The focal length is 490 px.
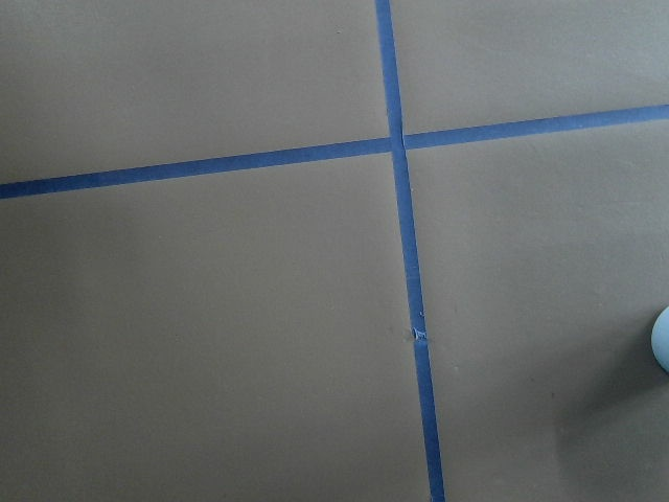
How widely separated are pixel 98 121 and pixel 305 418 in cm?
24.9

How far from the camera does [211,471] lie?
1.121 ft

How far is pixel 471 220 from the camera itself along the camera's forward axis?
33.5 centimetres

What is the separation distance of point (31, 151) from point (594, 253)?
0.393 meters

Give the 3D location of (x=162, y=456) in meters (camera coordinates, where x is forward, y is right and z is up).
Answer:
(0.341, -0.121, -0.142)

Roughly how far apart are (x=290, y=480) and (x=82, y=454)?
147mm

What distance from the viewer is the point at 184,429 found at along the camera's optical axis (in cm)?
34.1

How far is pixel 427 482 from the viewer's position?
1.124 ft

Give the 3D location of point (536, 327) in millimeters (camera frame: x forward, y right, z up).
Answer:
(338, 140, -51)

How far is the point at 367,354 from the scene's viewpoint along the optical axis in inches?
13.34

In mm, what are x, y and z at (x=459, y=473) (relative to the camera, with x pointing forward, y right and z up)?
(343, 88, -155)

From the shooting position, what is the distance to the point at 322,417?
0.341 m

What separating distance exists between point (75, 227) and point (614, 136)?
0.375 metres

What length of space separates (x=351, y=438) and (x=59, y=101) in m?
0.307

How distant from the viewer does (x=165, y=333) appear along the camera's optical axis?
13.29 inches

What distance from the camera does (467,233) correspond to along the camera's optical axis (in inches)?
13.20

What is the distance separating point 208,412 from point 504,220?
0.245 metres

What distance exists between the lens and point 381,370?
33.9 cm
